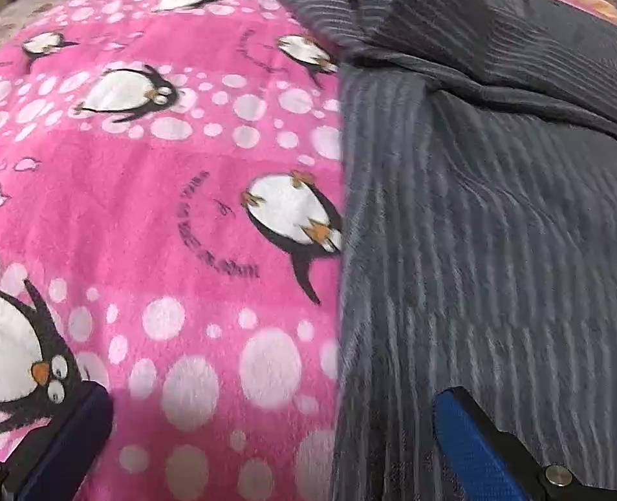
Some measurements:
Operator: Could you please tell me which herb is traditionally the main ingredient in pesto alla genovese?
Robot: Basil
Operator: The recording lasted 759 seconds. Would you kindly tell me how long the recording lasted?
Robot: 759 seconds
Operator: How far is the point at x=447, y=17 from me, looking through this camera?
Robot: 0.197 m.
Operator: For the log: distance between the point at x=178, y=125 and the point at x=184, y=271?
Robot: 0.081 m.
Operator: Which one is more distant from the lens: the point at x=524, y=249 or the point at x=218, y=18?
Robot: The point at x=218, y=18.
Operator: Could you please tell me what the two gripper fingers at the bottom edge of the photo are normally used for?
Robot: Grasping and holding objects
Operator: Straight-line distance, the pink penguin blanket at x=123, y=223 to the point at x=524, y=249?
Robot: 0.156 m.
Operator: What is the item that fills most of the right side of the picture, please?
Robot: It is a piece of dark grey fabric with lighter stripes.
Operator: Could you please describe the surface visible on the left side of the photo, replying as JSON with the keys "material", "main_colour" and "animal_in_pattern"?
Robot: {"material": "fabric", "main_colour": "pink", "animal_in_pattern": "penguin"}
